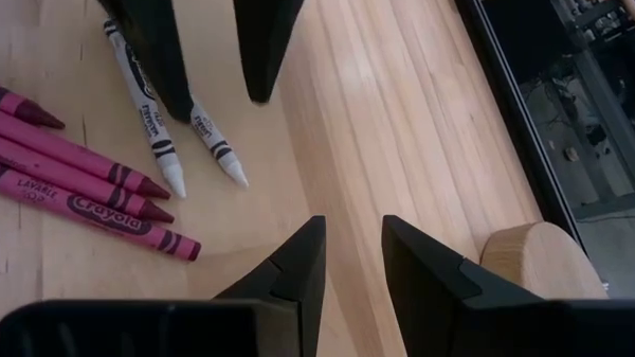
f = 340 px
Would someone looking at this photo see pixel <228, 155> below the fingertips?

no

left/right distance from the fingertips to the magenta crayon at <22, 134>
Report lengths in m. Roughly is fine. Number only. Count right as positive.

-0.12

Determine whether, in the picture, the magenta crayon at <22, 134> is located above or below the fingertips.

above

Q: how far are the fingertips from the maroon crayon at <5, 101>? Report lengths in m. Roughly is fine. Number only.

0.13

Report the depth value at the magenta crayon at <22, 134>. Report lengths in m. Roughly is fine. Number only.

0.12

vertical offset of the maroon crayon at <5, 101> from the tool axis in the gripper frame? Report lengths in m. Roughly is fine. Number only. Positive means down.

-0.04

